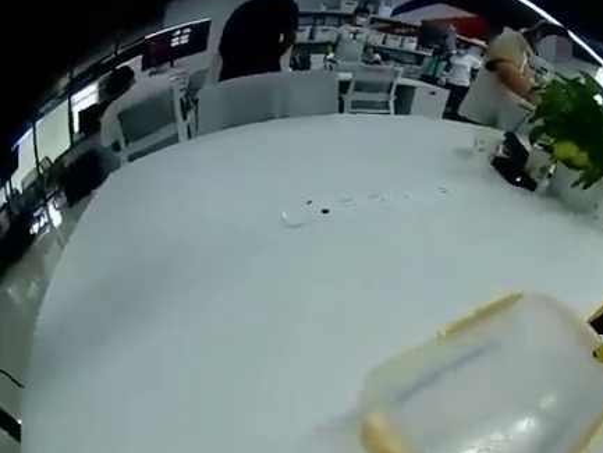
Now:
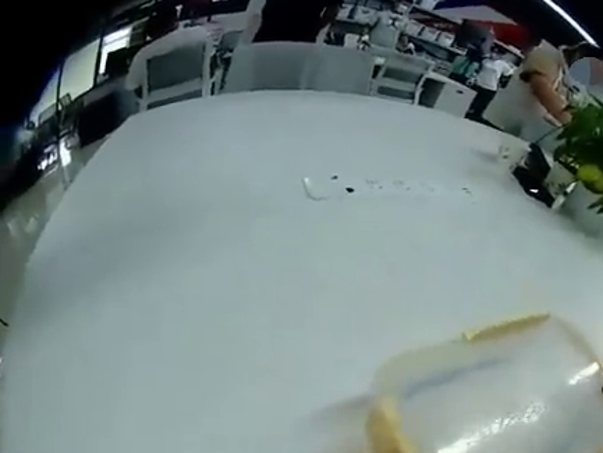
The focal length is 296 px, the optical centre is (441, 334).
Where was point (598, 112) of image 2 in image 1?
[564, 88]
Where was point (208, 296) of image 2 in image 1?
[204, 335]
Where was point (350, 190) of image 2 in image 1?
[325, 211]
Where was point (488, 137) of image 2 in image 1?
[463, 133]
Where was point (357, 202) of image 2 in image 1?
[334, 223]
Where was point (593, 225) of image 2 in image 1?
[581, 202]
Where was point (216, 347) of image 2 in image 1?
[216, 381]
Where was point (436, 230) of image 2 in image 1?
[415, 236]
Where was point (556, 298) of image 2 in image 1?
[547, 283]
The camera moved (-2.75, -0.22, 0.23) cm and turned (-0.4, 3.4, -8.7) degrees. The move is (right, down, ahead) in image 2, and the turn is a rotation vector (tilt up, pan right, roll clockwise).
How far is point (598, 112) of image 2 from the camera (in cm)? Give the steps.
Match in image 1: (564, 88)
Lens distortion: too large to triangulate
Depth by eye: about 44.9 cm
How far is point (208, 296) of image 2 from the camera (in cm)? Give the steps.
Match in image 1: (204, 335)
Lens distortion: too large to triangulate
Depth by eye: about 17.9 cm
